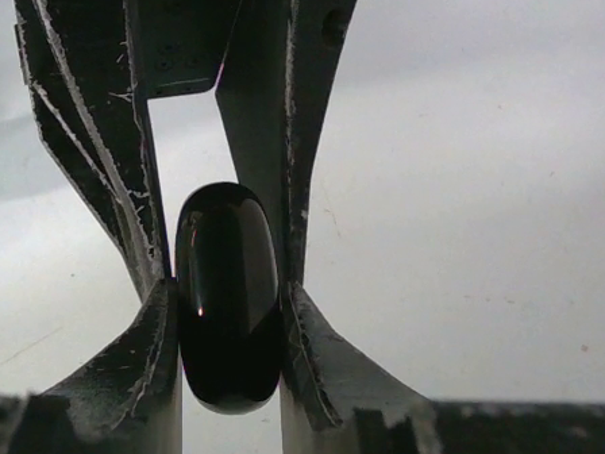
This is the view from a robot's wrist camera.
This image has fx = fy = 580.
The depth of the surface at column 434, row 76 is 552 millimetres.
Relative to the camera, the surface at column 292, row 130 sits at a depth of 149 millimetres.
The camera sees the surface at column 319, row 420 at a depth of 78 millimetres.
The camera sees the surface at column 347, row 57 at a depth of 567 millimetres.
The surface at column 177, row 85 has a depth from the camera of 188 millimetres.
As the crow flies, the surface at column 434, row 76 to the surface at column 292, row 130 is 436 millimetres.
